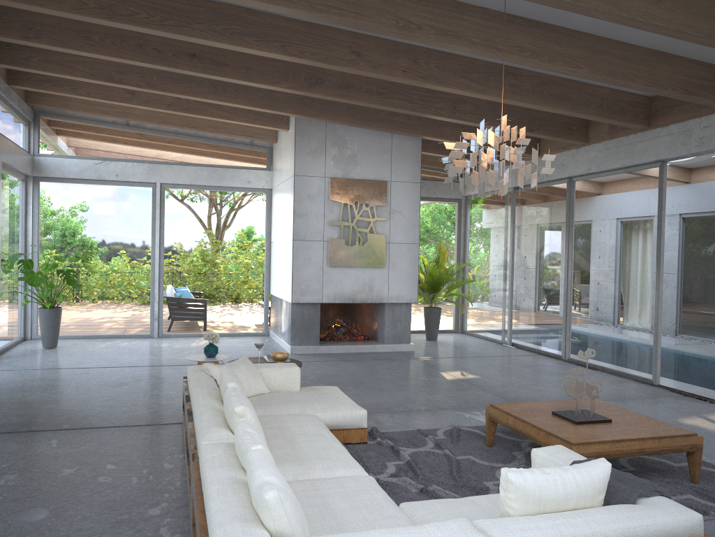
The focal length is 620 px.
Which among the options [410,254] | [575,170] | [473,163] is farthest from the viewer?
[410,254]

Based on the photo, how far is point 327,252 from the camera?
945 centimetres

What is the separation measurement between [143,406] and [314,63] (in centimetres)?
382

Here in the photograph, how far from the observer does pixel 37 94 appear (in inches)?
380

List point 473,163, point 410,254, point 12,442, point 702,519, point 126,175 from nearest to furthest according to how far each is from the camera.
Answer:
point 702,519 → point 473,163 → point 12,442 → point 410,254 → point 126,175

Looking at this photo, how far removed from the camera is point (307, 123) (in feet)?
30.5

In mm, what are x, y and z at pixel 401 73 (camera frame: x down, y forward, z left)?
(-2074, 6579, -464)

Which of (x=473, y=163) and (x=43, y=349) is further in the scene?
(x=43, y=349)

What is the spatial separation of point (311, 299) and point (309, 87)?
3.27 metres

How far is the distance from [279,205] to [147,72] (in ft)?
10.3

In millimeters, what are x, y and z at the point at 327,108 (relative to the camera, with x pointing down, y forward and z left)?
(-2268, 8764, 420)

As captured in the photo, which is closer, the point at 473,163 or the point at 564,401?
the point at 473,163

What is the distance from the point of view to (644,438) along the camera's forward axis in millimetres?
4087

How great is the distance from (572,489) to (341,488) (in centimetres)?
119

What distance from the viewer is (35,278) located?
28.8 ft

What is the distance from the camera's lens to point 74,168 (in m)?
10.3

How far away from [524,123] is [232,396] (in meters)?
6.17

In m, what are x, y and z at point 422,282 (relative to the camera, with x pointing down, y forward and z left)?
(0.27, 11.54, -1.20)

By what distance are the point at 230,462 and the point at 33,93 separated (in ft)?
29.1

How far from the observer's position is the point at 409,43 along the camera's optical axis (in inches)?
259

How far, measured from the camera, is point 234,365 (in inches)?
204

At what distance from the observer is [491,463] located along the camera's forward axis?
4.54m

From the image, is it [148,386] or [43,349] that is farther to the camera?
[43,349]
